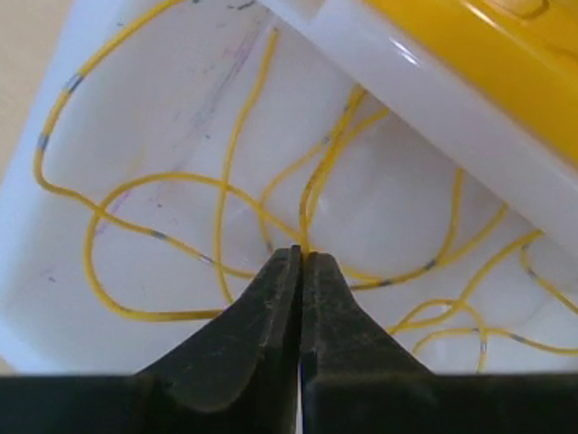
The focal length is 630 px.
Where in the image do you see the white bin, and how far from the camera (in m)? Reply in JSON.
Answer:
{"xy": [341, 32], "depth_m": 0.093}

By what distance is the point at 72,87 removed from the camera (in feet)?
0.371

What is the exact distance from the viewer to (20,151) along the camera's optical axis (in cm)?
12.4

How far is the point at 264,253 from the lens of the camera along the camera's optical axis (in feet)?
0.665

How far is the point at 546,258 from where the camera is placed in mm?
170

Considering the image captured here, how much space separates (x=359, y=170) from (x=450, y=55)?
0.094 meters

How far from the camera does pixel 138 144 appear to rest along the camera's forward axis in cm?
15.0

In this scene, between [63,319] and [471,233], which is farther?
[471,233]

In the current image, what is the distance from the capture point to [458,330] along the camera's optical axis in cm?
18.9

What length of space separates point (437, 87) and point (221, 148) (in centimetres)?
11.2

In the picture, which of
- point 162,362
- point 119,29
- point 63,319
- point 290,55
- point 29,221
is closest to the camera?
point 162,362

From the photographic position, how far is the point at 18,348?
149 mm

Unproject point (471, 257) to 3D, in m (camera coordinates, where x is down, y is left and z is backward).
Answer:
(0.012, -0.053, -0.178)

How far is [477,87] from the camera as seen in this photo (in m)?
0.087

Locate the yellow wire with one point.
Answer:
(183, 180)

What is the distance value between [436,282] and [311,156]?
0.174 ft

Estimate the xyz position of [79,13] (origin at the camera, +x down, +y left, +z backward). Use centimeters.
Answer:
(-3.5, 3.6, -10.8)

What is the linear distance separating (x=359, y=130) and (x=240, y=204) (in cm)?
4.6

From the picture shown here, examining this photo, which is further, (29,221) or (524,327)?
(524,327)
